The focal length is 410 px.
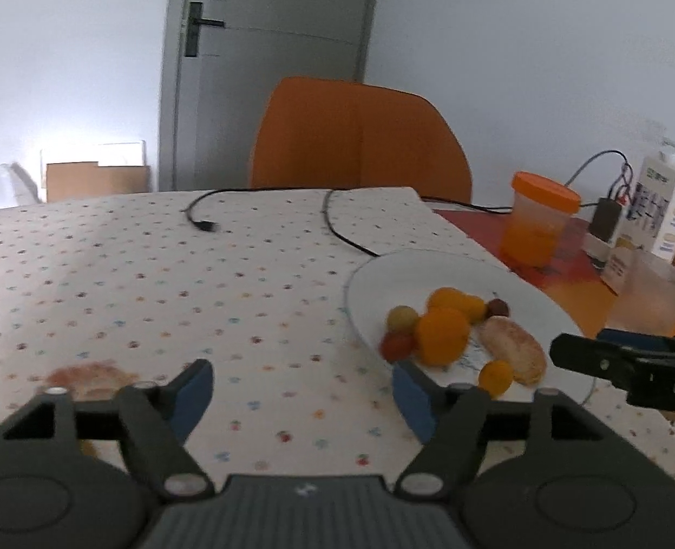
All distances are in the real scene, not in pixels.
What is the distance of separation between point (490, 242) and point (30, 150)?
170.1cm

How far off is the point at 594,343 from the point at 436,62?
1.35 meters

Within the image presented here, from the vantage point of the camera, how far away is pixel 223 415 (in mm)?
221

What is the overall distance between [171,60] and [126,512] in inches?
65.74

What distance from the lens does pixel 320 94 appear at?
0.73 metres

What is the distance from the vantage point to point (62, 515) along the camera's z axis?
42mm

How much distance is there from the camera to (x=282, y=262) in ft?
1.27

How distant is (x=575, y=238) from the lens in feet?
2.15

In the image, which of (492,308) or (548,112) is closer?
(492,308)

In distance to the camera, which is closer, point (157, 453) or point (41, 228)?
point (157, 453)

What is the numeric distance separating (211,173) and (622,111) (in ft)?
5.03

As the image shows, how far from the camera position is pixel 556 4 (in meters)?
0.77

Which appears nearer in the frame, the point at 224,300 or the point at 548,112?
the point at 224,300

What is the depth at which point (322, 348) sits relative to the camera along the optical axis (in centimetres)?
29.0

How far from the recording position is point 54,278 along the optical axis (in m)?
0.29

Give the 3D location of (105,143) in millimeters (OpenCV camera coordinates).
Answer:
(-946, -540, 1398)

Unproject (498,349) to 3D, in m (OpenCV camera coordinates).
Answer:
(0.131, 0.060, 0.304)
